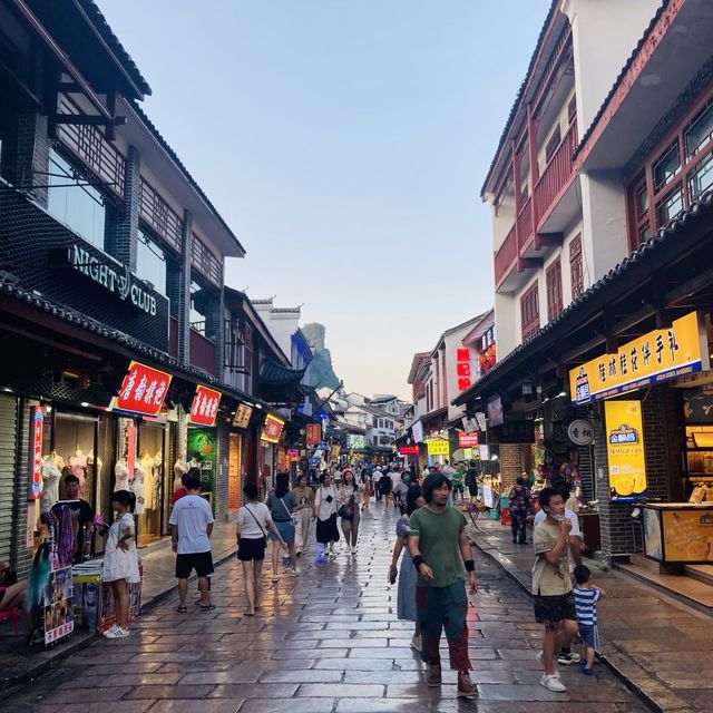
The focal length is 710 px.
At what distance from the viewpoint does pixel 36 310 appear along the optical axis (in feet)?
25.6

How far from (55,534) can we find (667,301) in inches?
288

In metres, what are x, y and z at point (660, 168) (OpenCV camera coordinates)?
(5.04, -3.12, 11.84)

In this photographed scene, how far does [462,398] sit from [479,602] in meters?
11.7

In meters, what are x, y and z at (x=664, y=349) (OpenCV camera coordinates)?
(3.43, -0.08, 7.95)

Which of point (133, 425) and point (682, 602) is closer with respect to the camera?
point (682, 602)

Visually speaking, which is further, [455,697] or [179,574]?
[179,574]

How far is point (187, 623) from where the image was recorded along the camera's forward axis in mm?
8977

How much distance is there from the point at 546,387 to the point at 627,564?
509cm

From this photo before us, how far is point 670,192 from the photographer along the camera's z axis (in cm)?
1134

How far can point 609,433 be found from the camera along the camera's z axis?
39.0 ft

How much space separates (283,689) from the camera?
6.20 m

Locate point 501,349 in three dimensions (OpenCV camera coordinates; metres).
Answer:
(4.71, -0.23, 23.09)

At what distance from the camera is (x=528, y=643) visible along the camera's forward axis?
7758 millimetres

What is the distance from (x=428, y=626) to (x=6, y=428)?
22.9 feet

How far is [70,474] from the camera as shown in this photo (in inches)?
475

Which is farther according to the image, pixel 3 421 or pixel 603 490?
pixel 603 490

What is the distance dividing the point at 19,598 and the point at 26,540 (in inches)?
91.7

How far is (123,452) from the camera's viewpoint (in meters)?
14.1

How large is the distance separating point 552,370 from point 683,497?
364 cm

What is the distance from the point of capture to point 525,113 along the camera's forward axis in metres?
18.0

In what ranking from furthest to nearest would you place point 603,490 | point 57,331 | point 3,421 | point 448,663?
1. point 603,490
2. point 3,421
3. point 57,331
4. point 448,663

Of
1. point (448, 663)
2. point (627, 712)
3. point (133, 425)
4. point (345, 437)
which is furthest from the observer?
point (345, 437)
